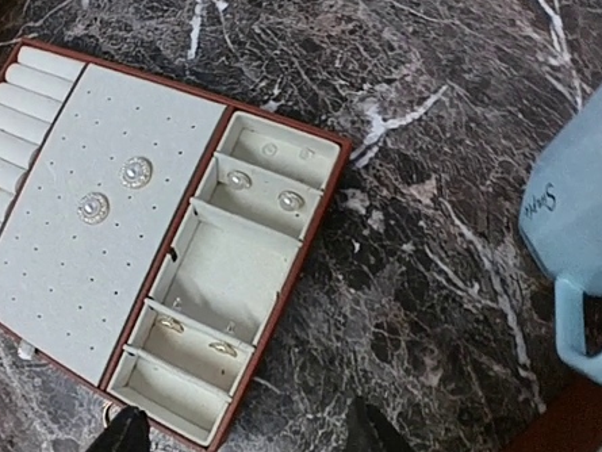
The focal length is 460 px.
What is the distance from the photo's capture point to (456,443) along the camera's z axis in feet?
0.66

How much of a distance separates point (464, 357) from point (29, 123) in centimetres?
25.9

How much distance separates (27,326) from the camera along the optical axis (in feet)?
0.64

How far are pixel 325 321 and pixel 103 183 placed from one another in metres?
0.13

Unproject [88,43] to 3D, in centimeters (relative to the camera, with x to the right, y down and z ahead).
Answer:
(-13.3, -11.5, 25.6)

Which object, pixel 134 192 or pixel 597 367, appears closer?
pixel 597 367

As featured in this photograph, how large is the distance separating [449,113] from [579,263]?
4.34 inches

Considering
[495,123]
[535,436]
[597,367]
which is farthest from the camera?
[495,123]

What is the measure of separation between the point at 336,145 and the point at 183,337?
0.377 ft

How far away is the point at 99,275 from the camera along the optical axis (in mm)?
201

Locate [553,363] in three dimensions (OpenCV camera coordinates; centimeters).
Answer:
(12.8, 7.0, 20.5)

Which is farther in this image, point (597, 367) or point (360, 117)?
point (360, 117)

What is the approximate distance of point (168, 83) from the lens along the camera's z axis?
221mm

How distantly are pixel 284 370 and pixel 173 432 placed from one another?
0.06 metres

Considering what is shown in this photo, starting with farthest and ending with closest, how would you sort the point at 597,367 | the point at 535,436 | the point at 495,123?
the point at 495,123 > the point at 535,436 > the point at 597,367

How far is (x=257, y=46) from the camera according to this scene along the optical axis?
0.25m

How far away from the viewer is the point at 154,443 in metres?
0.21

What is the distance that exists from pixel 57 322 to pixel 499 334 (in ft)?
0.70

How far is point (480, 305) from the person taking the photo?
0.21 metres

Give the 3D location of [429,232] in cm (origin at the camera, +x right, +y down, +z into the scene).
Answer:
(6.3, 0.3, 22.2)

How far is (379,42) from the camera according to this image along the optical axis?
244mm

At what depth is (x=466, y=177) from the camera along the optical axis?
0.743 ft

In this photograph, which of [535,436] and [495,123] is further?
[495,123]
